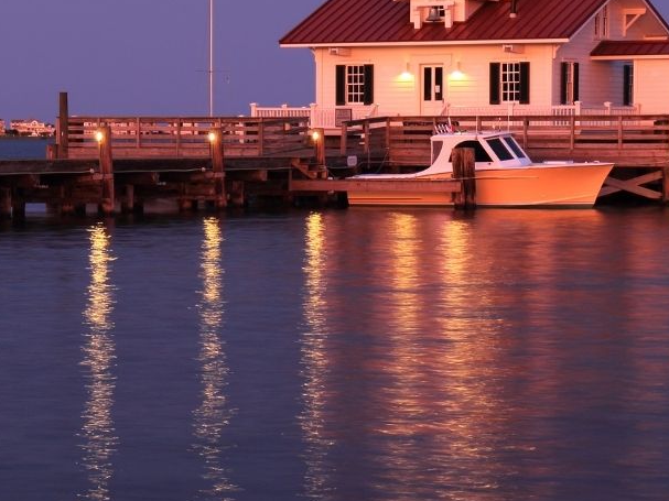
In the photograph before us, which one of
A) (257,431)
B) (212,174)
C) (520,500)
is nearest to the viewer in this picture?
(520,500)

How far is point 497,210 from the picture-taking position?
53129mm

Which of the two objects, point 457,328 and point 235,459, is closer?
point 235,459

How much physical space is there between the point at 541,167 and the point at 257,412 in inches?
1377

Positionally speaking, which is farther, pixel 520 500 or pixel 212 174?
pixel 212 174

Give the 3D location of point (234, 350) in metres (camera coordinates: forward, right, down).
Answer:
(23.08, -1.06, 1.06)

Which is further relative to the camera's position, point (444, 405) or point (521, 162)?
point (521, 162)

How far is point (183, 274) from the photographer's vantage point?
33.6 meters

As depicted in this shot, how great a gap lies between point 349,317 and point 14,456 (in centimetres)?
1119

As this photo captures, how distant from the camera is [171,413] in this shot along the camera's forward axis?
1815cm

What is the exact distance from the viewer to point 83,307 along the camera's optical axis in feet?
91.5

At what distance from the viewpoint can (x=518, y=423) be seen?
17.7 meters

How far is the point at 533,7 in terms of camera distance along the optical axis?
58.9 meters

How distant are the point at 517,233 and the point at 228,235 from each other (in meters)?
5.80

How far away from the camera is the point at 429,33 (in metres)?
58.8

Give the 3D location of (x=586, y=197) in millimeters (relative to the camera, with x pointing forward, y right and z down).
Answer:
(52992, 6035, -1266)

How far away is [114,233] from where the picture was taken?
4455 centimetres

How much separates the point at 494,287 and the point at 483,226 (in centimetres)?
1568

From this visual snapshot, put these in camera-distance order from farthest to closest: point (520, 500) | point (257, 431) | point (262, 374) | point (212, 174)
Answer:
point (212, 174) → point (262, 374) → point (257, 431) → point (520, 500)

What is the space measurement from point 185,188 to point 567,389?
34481 millimetres

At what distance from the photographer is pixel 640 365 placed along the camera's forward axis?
21.9 meters

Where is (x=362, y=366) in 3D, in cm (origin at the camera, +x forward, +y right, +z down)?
(2165, 27, 114)

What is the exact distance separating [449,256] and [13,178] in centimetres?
1468
